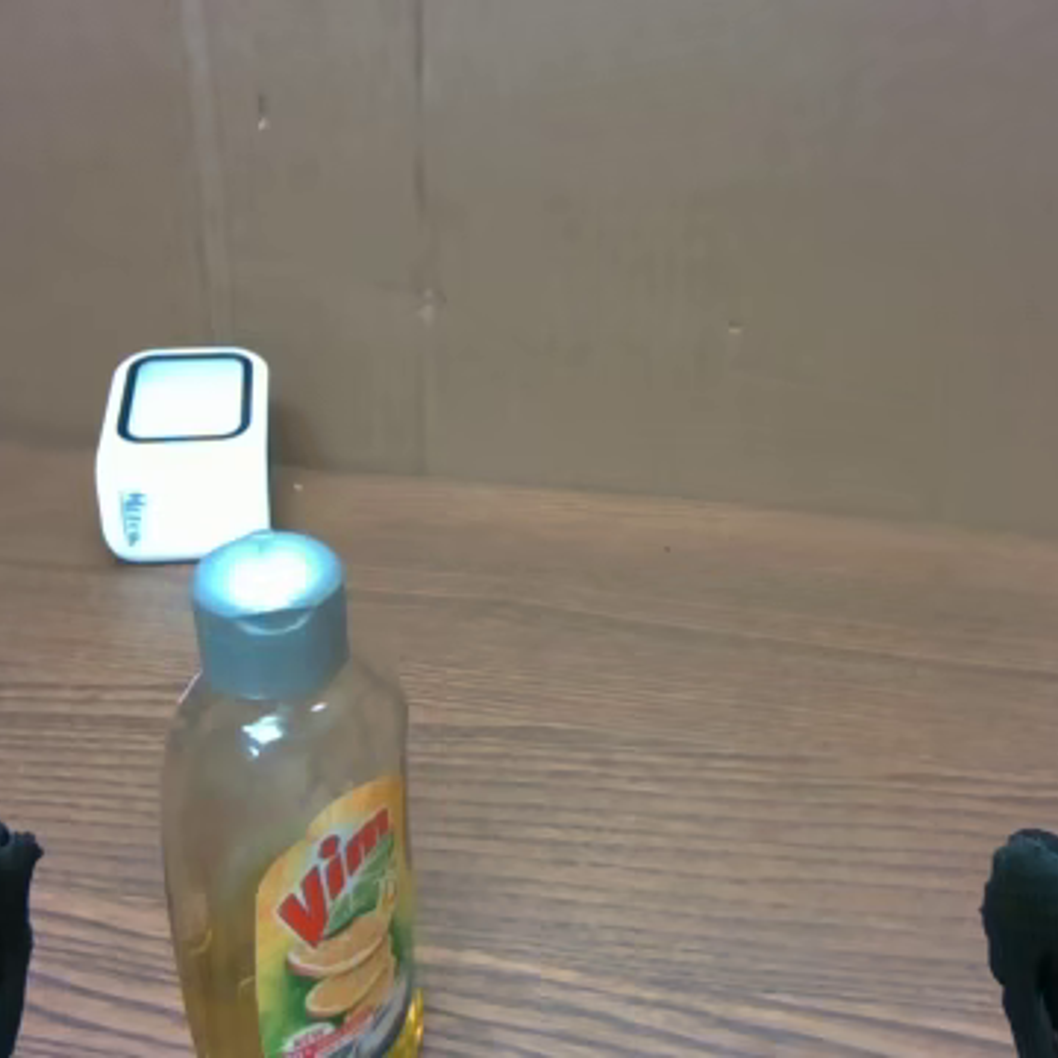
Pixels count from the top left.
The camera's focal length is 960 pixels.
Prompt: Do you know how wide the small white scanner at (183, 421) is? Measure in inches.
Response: 3.5

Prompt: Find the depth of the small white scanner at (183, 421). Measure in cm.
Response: 53.4

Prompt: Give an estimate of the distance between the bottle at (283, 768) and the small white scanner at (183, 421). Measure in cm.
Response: 38.2

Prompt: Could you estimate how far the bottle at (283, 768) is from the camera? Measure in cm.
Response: 19.7

